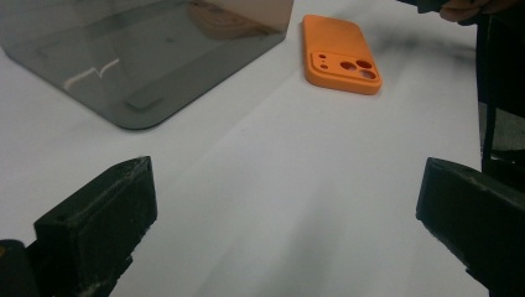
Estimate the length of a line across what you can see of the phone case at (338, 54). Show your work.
Physical size ≈ 7.3 cm
Edges: (304, 49), (373, 60)
Apparent size = sqrt((373 - 304)^2 + (60 - 49)^2) = 70 px
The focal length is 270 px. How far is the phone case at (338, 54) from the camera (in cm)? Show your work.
Distance from the camera = focal length * physical size / apparent size = 270 * 7.3 / 70 = 28.2 cm
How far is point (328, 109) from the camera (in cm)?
23.3
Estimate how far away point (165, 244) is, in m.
0.136
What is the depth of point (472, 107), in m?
0.273
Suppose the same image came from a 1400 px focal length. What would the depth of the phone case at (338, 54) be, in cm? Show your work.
Distance from the camera = focal length * physical size / apparent size = 1400 * 7.3 / 70 = 146.0 cm
